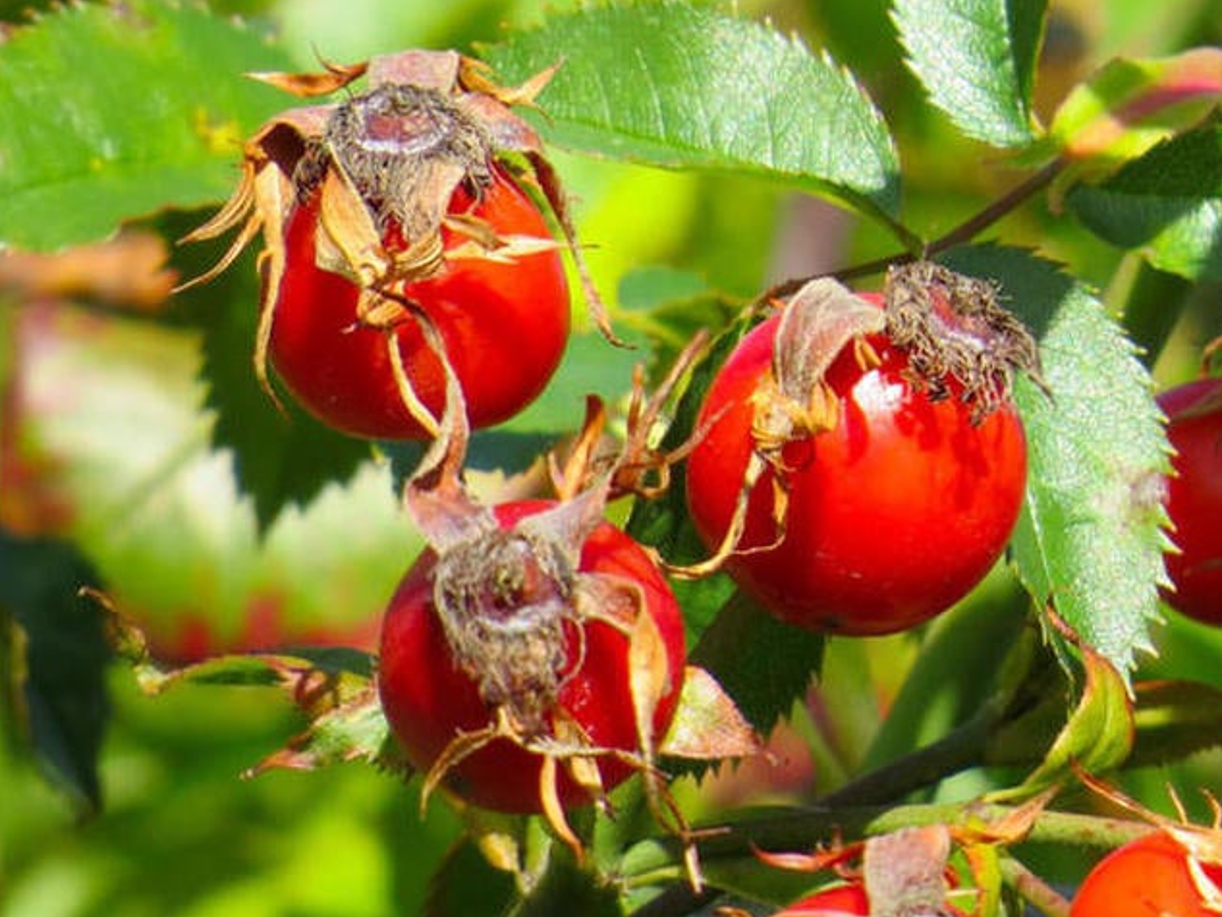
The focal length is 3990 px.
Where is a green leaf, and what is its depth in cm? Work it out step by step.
Pixel: (1085, 460)
Opposite edges: (1045, 261), (1128, 672)
Size in pixels = √((1128 − 1045)² + (672 − 261)²) = 419 px
Real size ≈ 2.0 cm
Distance = focal length × real size ÷ size in pixels = 3990 × 2.0 ÷ 419 = 19.0 cm
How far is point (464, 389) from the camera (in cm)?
18.8
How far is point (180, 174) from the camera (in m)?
0.21
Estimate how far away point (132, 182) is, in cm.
21.2
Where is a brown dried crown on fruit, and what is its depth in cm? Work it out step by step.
Pixel: (385, 176)
Opposite edges: (184, 240), (547, 78)
Size in pixels = √((547 − 184)² + (240 − 78)²) = 398 px
Real size ≈ 1.8 cm
Distance = focal length × real size ÷ size in pixels = 3990 × 1.8 ÷ 398 = 18.0 cm
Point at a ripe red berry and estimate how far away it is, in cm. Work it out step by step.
Pixel: (863, 454)
Opposite edges: (771, 611), (970, 282)
Size in pixels = √((970 − 771)² + (611 − 282)²) = 385 px
Real size ≈ 1.8 cm
Distance = focal length × real size ÷ size in pixels = 3990 × 1.8 ÷ 385 = 18.7 cm
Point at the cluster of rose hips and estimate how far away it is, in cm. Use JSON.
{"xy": [885, 551], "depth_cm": 18.5}
